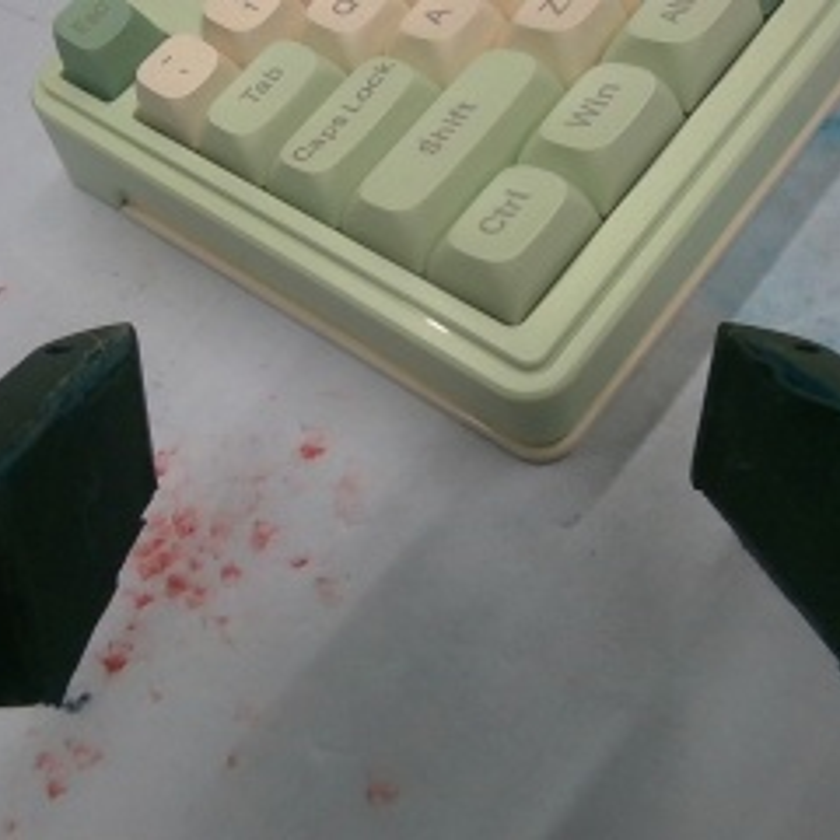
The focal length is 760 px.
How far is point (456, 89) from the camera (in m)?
0.127
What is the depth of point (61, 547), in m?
0.080
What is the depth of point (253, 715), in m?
0.121
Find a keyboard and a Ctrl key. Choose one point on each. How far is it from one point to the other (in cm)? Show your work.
Keyboard: pixel (470, 173), depth ≈ 12.0 cm
Ctrl key: pixel (523, 232), depth ≈ 11.1 cm
Difference across the image ≈ 1.3 cm
Depth difference = 12.0 − 11.1 = 0.9 cm
Total distance = √(difference across the image² + depth difference²) = √(1.3² + 0.9²) = 1.6 cm
